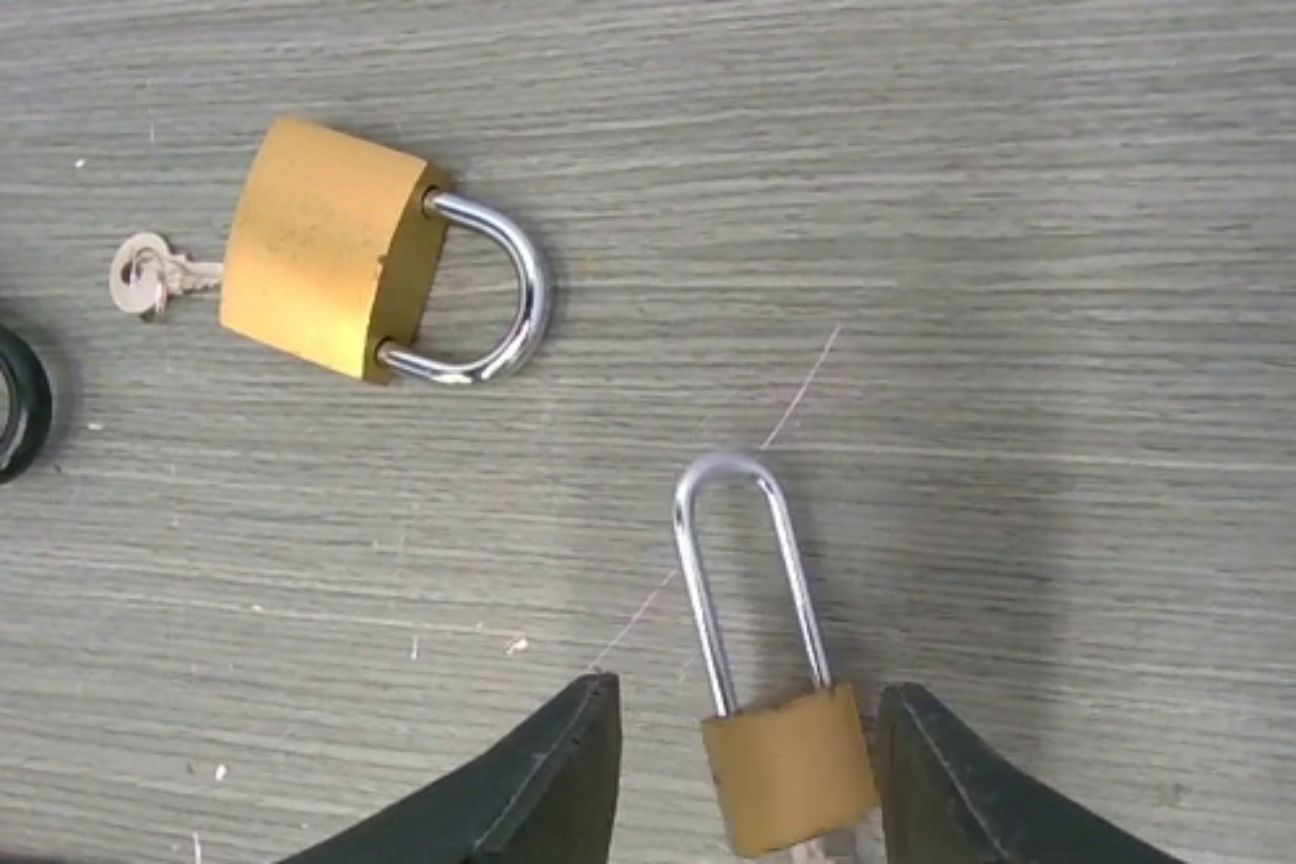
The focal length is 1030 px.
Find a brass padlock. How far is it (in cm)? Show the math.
Position in the image: (339, 222)
Edge pixels: (236, 217), (547, 321)
Size in pixels = sqrt((547 - 236)^2 + (321 - 217)^2) = 328 px
True size: about 7.2 cm
Distance = focal length * true size / size in pixels = 1030 * 7.2 / 328 = 22.6 cm
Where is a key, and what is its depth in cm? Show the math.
Position in the image: (147, 274)
Edge pixels: (145, 318), (174, 254)
Size in pixels = sqrt((174 - 145)^2 + (318 - 254)^2) = 70 px
True size: about 1.7 cm
Distance = focal length * true size / size in pixels = 1030 * 1.7 / 70 = 25.0 cm
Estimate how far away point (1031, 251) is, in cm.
19.0
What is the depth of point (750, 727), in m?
0.188
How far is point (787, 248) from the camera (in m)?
0.203
